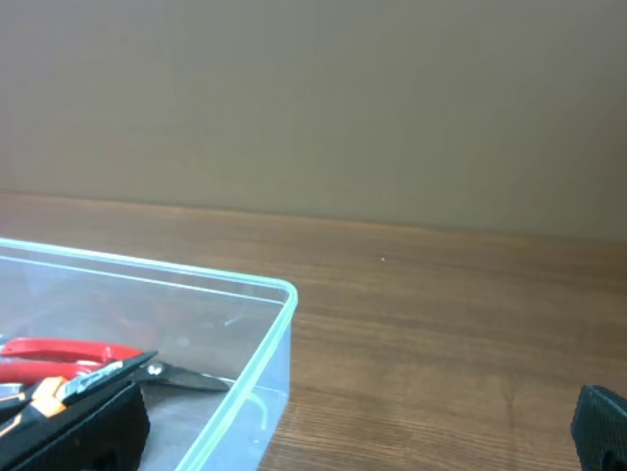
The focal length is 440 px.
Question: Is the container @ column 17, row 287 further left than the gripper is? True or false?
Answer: True.

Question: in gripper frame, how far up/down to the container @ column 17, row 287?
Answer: Down: 0.117 metres.

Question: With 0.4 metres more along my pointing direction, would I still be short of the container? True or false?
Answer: False.

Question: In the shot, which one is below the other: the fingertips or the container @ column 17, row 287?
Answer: The fingertips.

